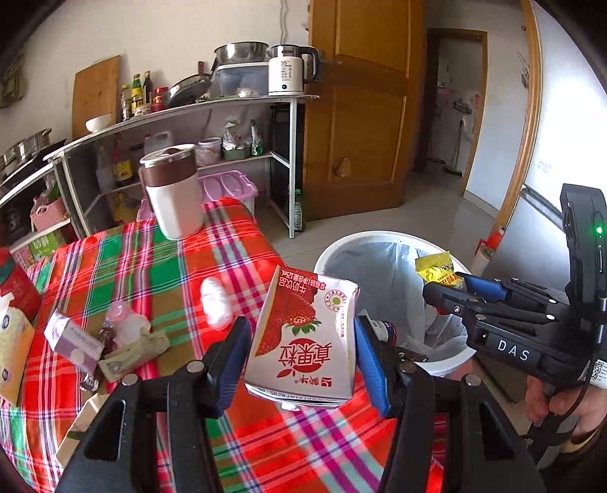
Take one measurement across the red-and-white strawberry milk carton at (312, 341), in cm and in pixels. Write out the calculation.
Real span: about 4.8 cm
Endpoints: (256, 329), (355, 351)
Span in pixels = sqrt((355 - 256)^2 + (351 - 329)^2) = 101 px
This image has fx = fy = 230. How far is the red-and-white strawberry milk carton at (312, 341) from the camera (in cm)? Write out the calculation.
Distance = focal length * real span / span in pixels = 230 * 4.8 / 101 = 10.9 cm
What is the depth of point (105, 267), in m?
0.273
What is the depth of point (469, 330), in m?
0.105
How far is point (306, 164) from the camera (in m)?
1.146
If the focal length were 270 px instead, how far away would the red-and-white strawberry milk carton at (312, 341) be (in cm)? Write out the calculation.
Distance = focal length * real span / span in pixels = 270 * 4.8 / 101 = 12.8 cm
